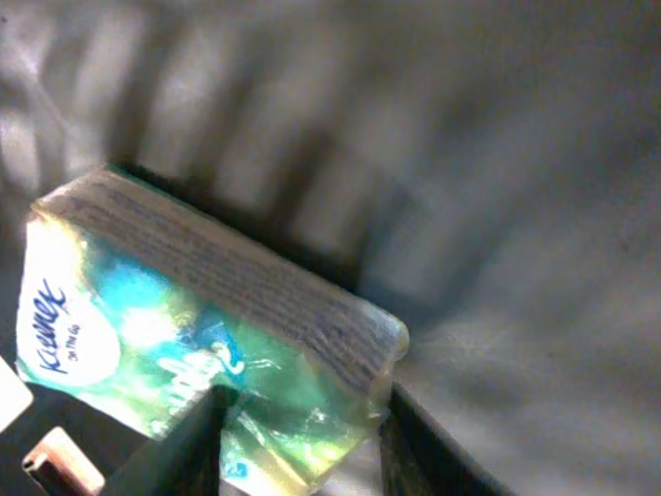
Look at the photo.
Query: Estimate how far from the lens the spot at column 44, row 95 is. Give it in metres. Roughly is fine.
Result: The spot at column 44, row 95 lies at roughly 0.09 m from the camera.
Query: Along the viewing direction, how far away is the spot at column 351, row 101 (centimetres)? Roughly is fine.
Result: The depth of the spot at column 351, row 101 is 8 cm.
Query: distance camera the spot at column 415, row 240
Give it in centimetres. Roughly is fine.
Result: The spot at column 415, row 240 has a depth from the camera of 9 cm.
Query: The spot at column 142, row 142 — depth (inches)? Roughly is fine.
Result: The spot at column 142, row 142 has a depth from the camera of 4 in.
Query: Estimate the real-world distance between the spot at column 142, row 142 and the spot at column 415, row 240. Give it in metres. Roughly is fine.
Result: Measured in 3D, the distance from the spot at column 142, row 142 to the spot at column 415, row 240 is 0.06 m.
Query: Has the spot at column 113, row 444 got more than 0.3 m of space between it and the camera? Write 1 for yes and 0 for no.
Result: 0
